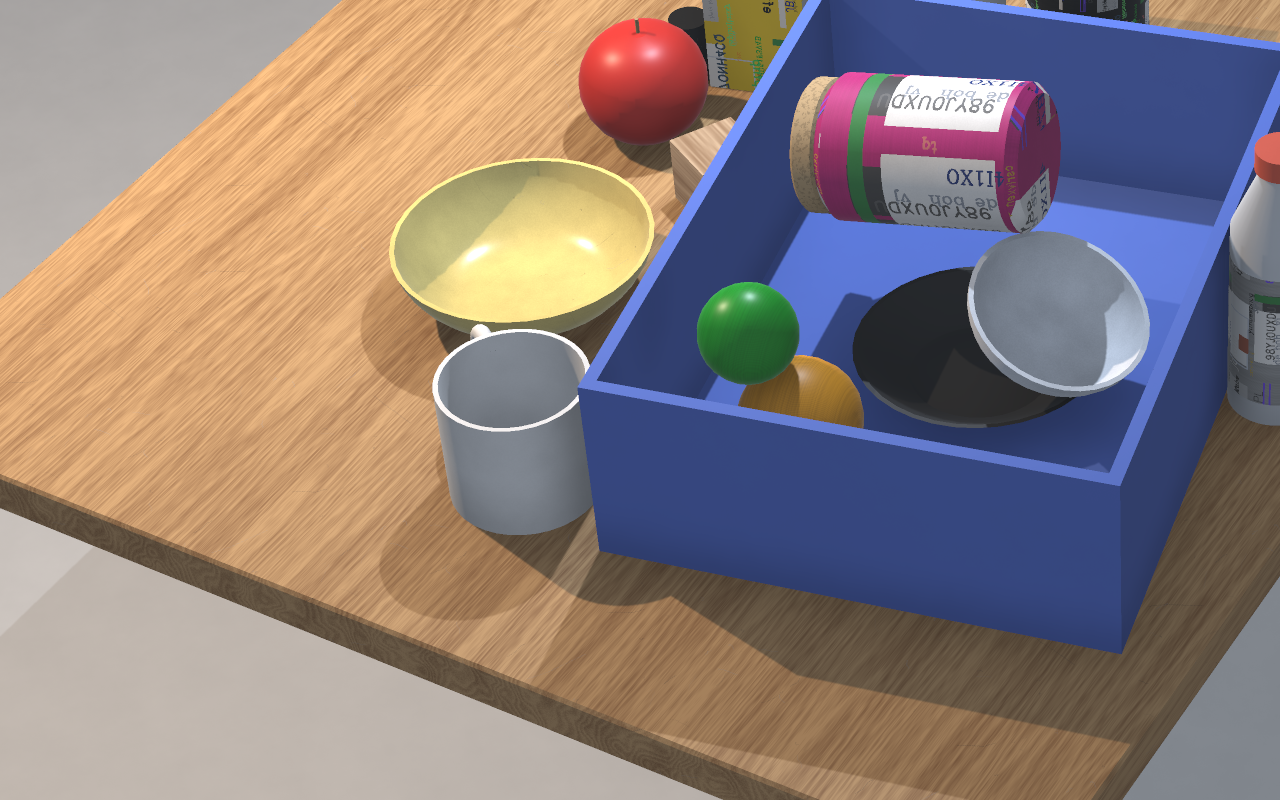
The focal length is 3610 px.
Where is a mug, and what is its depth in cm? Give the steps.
Location: (514, 461)
Endpoints: (509, 330), (514, 534)
Size in pixels = √((514 − 509)² + (534 − 330)²) = 204 px
Actual size ≈ 11.7 cm
Depth = focal length × actual size ÷ size in pixels = 3610 × 11.7 ÷ 204 = 207.0 cm
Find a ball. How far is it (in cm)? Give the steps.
Location: (748, 333)
Endpoints: (697, 333), (799, 333)
Size in pixels = 799 − 697 = 102 px
Actual size ≈ 5.6 cm
Depth = focal length × actual size ÷ size in pixels = 3610 × 5.6 ÷ 102 = 198.2 cm
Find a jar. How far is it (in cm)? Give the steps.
Location: (926, 151)
Endpoints: (790, 144), (1059, 159)
Size in pixels = √((1059 − 790)² + (159 − 144)²) = 269 px
Actual size ≈ 15.4 cm
Depth = focal length × actual size ÷ size in pixels = 3610 × 15.4 ÷ 269 = 206.7 cm
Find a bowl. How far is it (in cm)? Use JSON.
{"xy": [523, 245], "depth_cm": 222.8}
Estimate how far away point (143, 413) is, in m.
2.146
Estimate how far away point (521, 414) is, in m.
2.088
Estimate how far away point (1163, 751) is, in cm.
278.8
